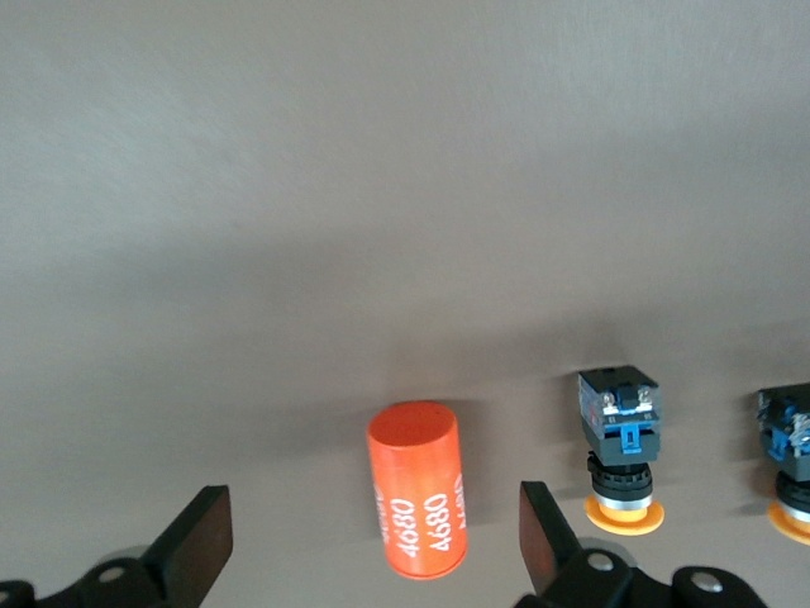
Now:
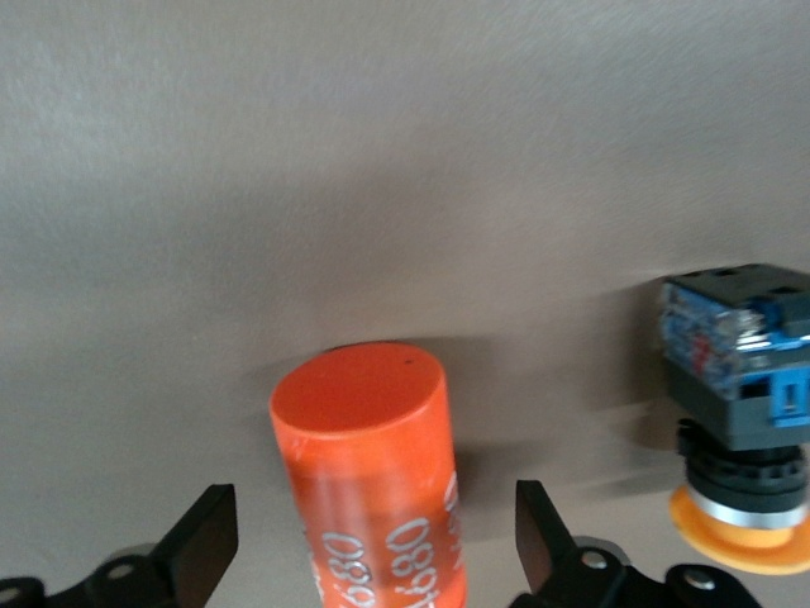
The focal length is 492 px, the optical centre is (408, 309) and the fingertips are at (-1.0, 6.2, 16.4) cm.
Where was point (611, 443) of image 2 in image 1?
[555, 465]
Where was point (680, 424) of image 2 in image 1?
[589, 454]
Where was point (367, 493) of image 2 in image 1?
[416, 478]
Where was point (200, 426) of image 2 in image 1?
[318, 445]
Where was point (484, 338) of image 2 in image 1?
[479, 401]
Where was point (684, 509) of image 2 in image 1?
[591, 503]
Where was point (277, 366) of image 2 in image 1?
[364, 412]
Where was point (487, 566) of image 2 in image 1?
[479, 540]
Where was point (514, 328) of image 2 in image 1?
[496, 396]
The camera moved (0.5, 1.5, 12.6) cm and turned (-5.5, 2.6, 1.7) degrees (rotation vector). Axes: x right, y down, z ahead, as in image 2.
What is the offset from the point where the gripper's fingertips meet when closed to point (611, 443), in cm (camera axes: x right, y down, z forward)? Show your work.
In image 1: (555, 465)
Lens distortion: small
Without the rotation = (555, 465) rotated by (5.5, -2.6, -1.7) degrees = (531, 409)
Shift in x = 531 − 611 = -80 px
Pixels from centre = 531 − 408 = 123 px
Depth = (focal length × move right − pixels from centre × move ahead) ÷ shift = (492 × 0.5 − 123 × 12.6) ÷ (-80) = (246 − 1549.8) ÷ (-80) = -1303.8 ÷ (-80) = 16.3 cm
Right of the camera = (x − centre x) × depth ÷ focal length = (611 − 408) × 16.3 ÷ 492 = 6.7 cm
Down from the camera = (y − centre y) × depth ÷ focal length = (443 − 309) × 16.3 ÷ 492 = 4.4 cm
Offset = (right, down, depth) − fingertips = (6.7, 4.4, 16.3) − (-1.0, 6.2, 16.4) = (7.7, -1.8, -0.1) cm
Is that point where the fingertips would close? no
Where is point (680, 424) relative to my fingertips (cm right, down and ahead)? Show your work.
In image 1: (589, 454)
Lens distortion: small
Without the rotation = (589, 454) rotated by (5.5, -2.6, -1.7) degrees = (564, 397)
Shift in x = 564 − 680 = -116 px
Pixels from centre = 564 − 408 = 156 px
Depth = (focal length × move right − pixels from centre × move ahead) ÷ shift = (492 × 0.5 − 156 × 12.6) ÷ (-116) = (246 − 1965.6) ÷ (-116) = -1719.6 ÷ (-116) = 14.8 cm
Right of the camera = (x − centre x) × depth ÷ focal length = (680 − 408) × 14.8 ÷ 492 = 8.2 cm
Down from the camera = (y − centre y) × depth ÷ focal length = (424 − 309) × 14.8 ÷ 492 = 3.5 cm
Offset = (right, down, depth) − fingertips = (8.2, 3.5, 14.8) − (-1.0, 6.2, 16.4) = (9.2, -2.7, -1.6) cm
Is that point where the fingertips would close? no
